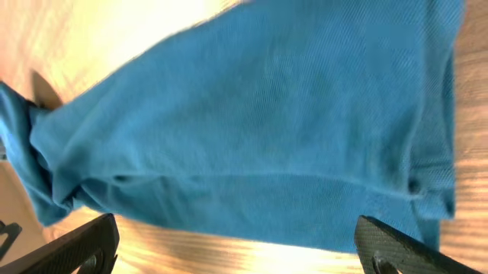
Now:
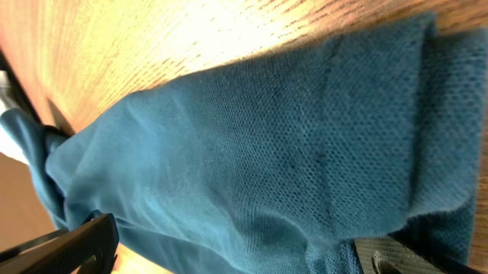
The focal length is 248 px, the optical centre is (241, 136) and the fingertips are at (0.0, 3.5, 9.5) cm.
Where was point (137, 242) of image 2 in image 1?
[134, 207]
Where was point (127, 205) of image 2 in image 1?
[139, 154]
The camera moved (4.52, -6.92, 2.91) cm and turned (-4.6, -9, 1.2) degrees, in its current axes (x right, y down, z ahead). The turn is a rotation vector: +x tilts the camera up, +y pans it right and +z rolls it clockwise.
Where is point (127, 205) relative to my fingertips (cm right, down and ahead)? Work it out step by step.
Same point in image 1: (139, 154)
Lens distortion: small
With the camera's turn undone = (139, 154) rotated by (4.6, 9, -1.2) degrees = (183, 135)
Disparity in y = 135 − 205 = -70 px
Pixels from centre = 135 − 136 = -1 px
Depth = (focal length × move down − pixels from centre × move ahead) ÷ disparity = (248 × (-6.92) − (-1) × 2.91) ÷ (-70) = (-1716.16 − (-2.91)) ÷ (-70) = -1713.25 ÷ (-70) = 24.5 cm
Right of the camera = (x − centre x) × depth ÷ focal length = (127 − 241) × 24.5 ÷ 248 = -11.3 cm
Down from the camera = (y − centre y) × depth ÷ focal length = (205 − 136) × 24.5 ÷ 248 = 6.8 cm
Offset = (right, down, depth) − fingertips = (-11.3, 6.8, 24.5) − (0.0, 3.5, 9.5) = (-11.3, 3.3, 15.0) cm
Is that point where the fingertips would close? no
